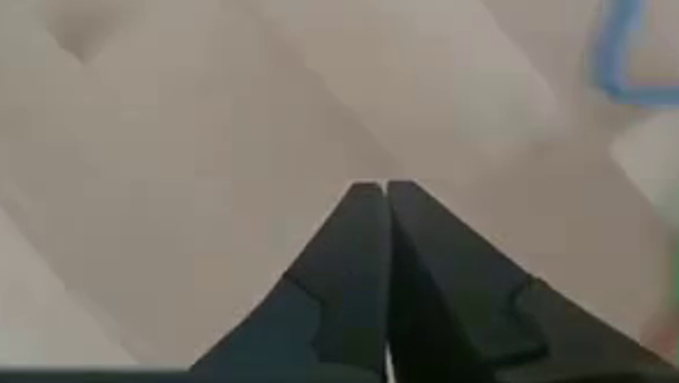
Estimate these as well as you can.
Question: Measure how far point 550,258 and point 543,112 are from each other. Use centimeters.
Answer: 4.1

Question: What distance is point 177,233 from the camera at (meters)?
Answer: 0.213

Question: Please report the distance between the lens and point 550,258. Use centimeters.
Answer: 21.4

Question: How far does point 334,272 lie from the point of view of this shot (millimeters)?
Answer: 80

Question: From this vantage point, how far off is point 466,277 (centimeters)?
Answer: 8.0

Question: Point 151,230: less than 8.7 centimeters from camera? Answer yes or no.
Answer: no

